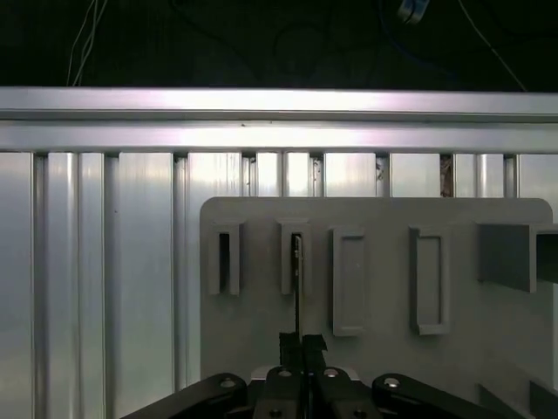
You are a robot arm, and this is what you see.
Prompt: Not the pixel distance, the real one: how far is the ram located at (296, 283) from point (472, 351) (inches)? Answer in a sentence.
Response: The distance separating the ram located at (296, 283) and point (472, 351) is roughly 4.5 in.

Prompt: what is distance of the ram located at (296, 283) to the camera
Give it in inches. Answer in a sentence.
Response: The depth at the ram located at (296, 283) is 7.1 in.

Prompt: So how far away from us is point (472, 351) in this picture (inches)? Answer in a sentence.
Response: The depth of point (472, 351) is 7.9 in.

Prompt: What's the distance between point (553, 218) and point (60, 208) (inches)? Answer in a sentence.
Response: The vector from point (553, 218) to point (60, 208) has a length of 11.5 in.

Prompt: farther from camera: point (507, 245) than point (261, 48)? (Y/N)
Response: N

